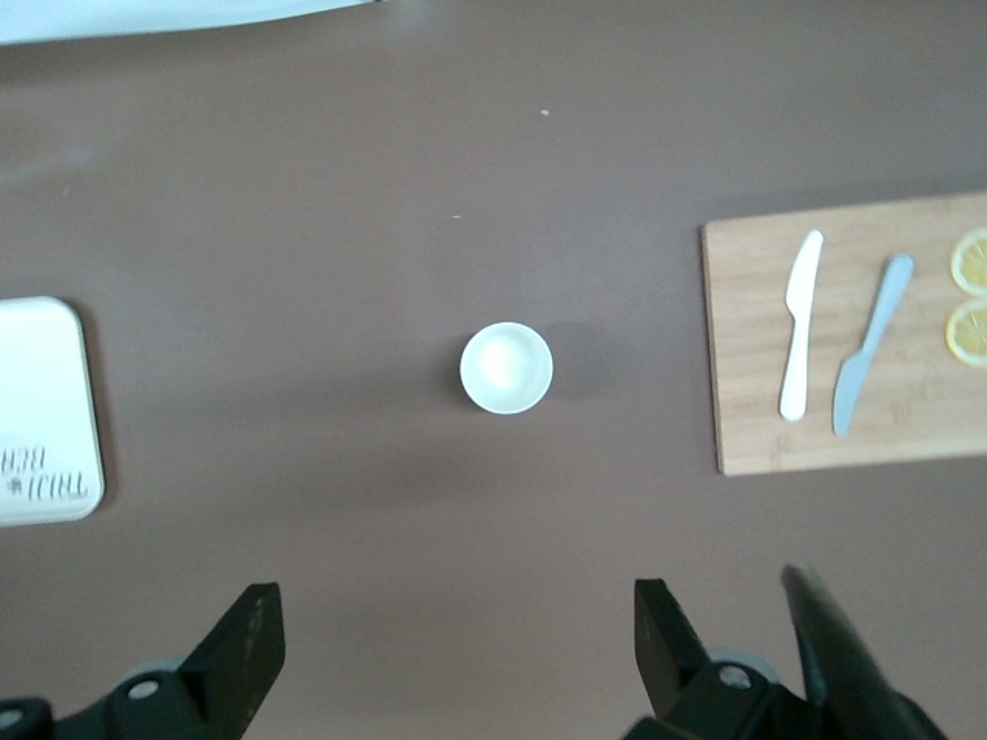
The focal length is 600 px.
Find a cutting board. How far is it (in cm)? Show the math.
Location: (922, 400)
Edge pixels: (843, 208), (863, 463)
Apparent size = √((863 - 843)² + (463 - 208)²) = 256 px
Physical size ≈ 23.6 cm
Distance from the camera = focal length × physical size / apparent size = 600 × 23.6 / 256 = 55.3 cm
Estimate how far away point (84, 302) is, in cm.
58.7
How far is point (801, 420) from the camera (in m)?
0.55
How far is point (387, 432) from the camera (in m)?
0.58
